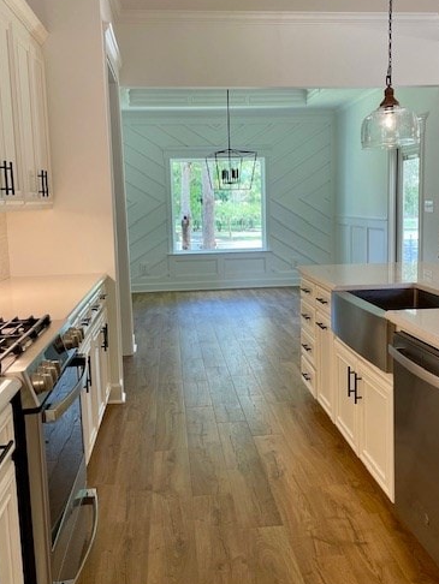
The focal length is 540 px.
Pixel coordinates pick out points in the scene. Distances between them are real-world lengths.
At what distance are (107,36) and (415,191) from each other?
410cm

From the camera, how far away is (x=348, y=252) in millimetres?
8489

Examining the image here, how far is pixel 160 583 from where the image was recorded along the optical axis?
2098 millimetres

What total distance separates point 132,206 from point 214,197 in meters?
1.35

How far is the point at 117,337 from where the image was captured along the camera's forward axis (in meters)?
3.96

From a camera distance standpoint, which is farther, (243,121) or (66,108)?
(243,121)

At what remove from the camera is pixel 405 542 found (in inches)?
90.3

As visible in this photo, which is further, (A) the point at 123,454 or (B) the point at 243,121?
(B) the point at 243,121

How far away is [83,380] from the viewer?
2.41 meters

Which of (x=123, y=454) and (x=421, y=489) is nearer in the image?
(x=421, y=489)

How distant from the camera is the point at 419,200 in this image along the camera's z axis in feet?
19.2

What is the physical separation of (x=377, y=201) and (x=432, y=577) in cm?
585

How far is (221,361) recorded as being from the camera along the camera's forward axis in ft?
16.2

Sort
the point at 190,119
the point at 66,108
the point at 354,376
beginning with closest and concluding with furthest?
the point at 354,376, the point at 66,108, the point at 190,119

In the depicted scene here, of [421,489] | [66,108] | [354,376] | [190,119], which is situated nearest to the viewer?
[421,489]

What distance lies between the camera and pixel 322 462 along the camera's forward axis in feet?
9.86

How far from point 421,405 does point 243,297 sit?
20.3 ft

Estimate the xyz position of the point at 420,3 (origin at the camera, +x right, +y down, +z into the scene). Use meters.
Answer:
(1.72, -2.48, 4.52)

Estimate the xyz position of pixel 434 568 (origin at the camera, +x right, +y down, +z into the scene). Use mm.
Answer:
(829, 1065, 2119)

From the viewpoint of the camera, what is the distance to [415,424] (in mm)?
2030

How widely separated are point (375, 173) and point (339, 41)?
275cm

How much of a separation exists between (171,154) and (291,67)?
398cm

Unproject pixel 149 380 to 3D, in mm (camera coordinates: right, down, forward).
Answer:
(-567, 717, 4450)
